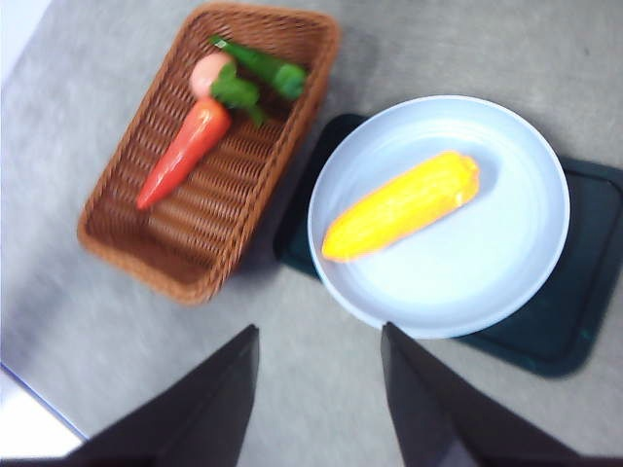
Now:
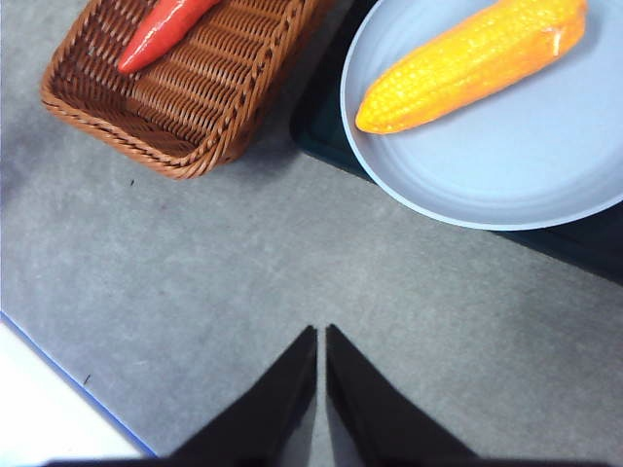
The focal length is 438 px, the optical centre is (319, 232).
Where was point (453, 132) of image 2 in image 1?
[395, 253]
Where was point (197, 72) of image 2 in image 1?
[199, 204]
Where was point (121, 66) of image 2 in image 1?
[139, 205]
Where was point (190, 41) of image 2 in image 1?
[191, 178]
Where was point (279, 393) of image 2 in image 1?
on the gripper
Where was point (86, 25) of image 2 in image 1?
[109, 177]
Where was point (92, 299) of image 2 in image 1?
[126, 394]
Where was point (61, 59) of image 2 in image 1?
[92, 206]
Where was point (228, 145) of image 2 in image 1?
[226, 278]
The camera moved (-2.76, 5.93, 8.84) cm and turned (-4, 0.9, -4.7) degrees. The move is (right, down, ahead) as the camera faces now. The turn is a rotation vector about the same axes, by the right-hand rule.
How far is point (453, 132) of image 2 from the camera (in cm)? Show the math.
Match in image 1: (395, 253)
Lens distortion: small
With the camera's turn undone = (395, 253) rotated by (4, -0.9, 4.7) degrees = (387, 228)
Disparity in y = 228 − 132 = 96 px
Pixels from centre = 228 − 232 = -4 px
Depth = (focal length × move down − pixels from centre × move ahead) / disparity = (438 × 5.93 − (-4) × 8.84) / 96 = (2597.34 − (-35.36)) / 96 = 2632.7 / 96 = 27.4 cm
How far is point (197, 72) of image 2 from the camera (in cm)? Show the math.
Match in image 1: (199, 204)
Lens distortion: small
With the camera's turn undone = (199, 204) rotated by (4, -0.9, 4.7) degrees = (195, 163)
Disparity in y = 163 − 72 = 91 px
Pixels from centre = 163 − 232 = -69 px
Depth = (focal length × move down − pixels from centre × move ahead) / disparity = (438 × 5.93 − (-69) × 8.84) / 91 = (2597.34 − (-609.96)) / 91 = 3207.3 / 91 = 35.2 cm
